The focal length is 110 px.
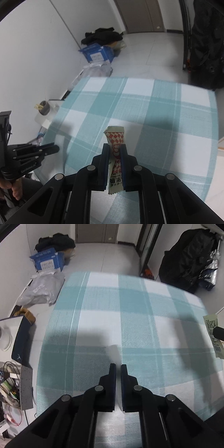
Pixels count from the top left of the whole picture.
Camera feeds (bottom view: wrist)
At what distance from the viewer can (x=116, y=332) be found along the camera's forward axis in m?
0.177

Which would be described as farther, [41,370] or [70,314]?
[70,314]

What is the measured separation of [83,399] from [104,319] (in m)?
0.142

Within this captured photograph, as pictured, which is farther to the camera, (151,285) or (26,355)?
(26,355)

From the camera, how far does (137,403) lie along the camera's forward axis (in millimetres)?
64

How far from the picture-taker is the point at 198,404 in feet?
0.422

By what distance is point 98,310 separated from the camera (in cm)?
19.3

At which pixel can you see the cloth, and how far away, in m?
(117, 310), 0.199 m

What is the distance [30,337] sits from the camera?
56.9cm

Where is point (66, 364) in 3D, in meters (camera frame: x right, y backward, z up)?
(-0.068, -0.145, -0.041)

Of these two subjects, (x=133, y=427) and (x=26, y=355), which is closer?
(x=133, y=427)

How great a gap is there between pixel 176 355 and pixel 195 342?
0.075 m

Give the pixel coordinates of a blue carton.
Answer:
(48, 260)

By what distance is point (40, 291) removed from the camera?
1.927ft

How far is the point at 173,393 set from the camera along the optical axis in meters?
0.140

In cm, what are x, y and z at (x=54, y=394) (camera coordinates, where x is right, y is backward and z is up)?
(-8.6, -12.2, -8.4)

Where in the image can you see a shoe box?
(21,341)

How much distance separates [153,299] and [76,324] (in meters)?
0.176

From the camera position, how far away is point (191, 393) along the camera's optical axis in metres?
0.140

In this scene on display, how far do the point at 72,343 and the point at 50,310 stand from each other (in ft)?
2.229
